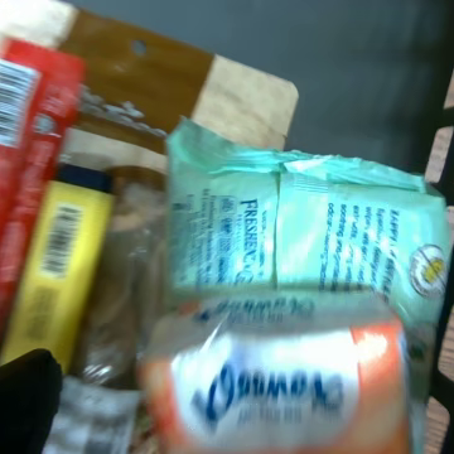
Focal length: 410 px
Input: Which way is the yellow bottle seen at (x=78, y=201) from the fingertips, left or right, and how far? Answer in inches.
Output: Lining my fingers up with the yellow bottle seen at (x=78, y=201) takes a sideways move of 3 in to the left.
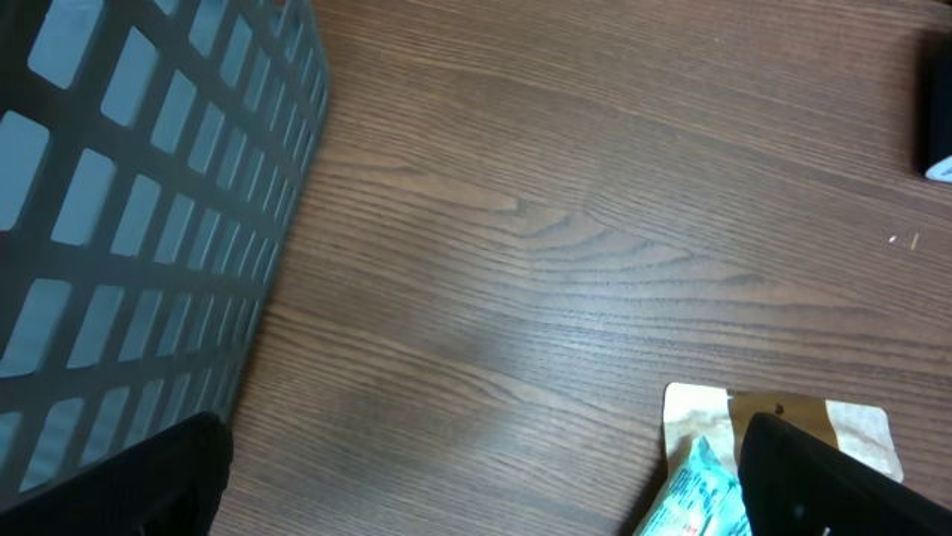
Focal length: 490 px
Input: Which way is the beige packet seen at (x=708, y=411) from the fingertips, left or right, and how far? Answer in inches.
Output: Lining my fingers up with the beige packet seen at (x=708, y=411) takes a sideways move of 6 in to the right.
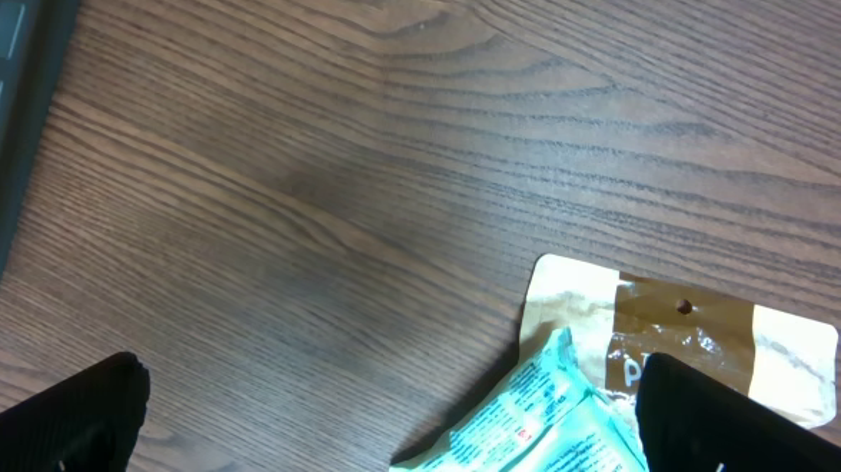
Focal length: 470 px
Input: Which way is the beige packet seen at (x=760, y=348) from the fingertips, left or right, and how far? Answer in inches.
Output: Lining my fingers up with the beige packet seen at (x=760, y=348) takes a sideways move of 8 in to the right.
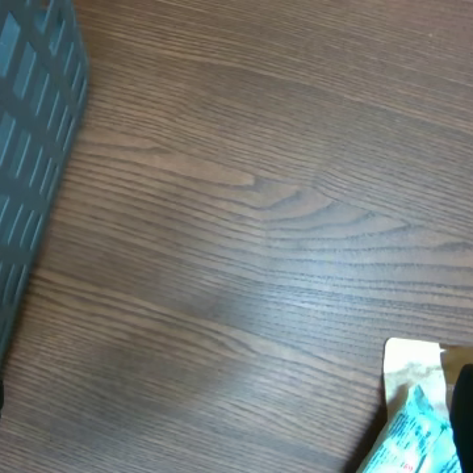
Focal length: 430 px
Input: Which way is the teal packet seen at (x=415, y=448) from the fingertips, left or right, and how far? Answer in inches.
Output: Lining my fingers up with the teal packet seen at (x=415, y=448) takes a sideways move of 5 in to the right.
